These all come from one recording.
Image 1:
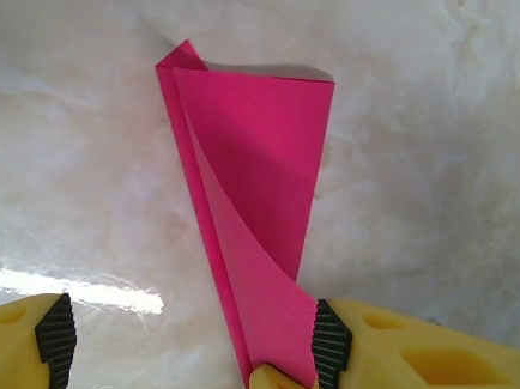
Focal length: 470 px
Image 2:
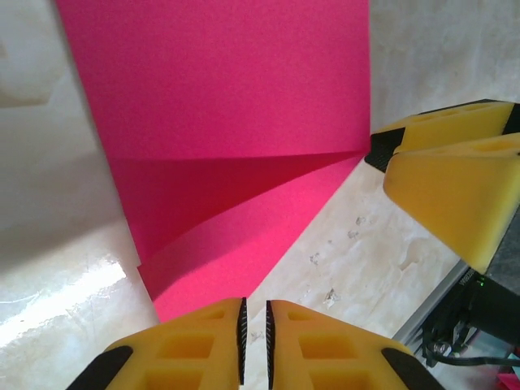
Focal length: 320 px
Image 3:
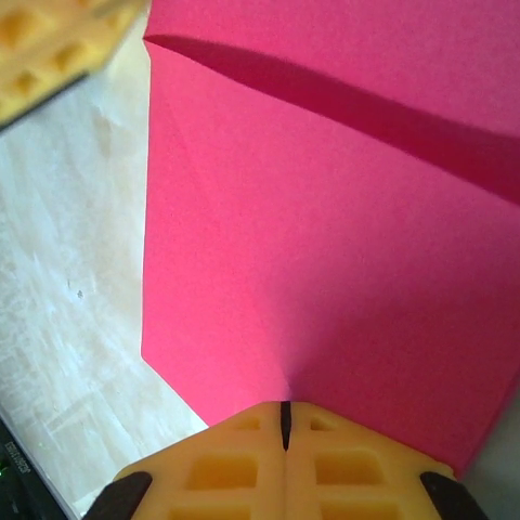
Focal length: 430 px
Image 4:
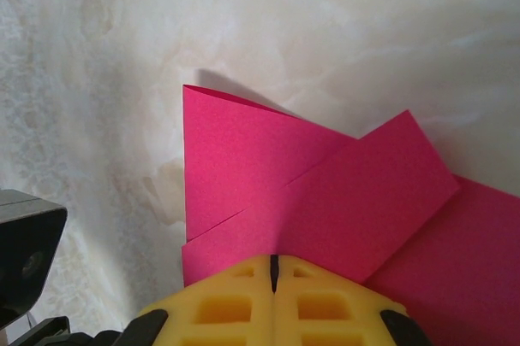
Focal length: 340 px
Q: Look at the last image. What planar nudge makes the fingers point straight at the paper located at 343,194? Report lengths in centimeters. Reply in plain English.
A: The sideways and vertical offset from the gripper's axis to the paper located at 343,194 is 1.4 cm to the right and 3.1 cm up.
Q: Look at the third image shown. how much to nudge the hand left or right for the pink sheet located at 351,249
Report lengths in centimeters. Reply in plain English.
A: Relative to the jaws, the side-to-side position of the pink sheet located at 351,249 is 1.0 cm to the right.
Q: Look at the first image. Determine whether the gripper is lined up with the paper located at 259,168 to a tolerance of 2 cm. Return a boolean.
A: false
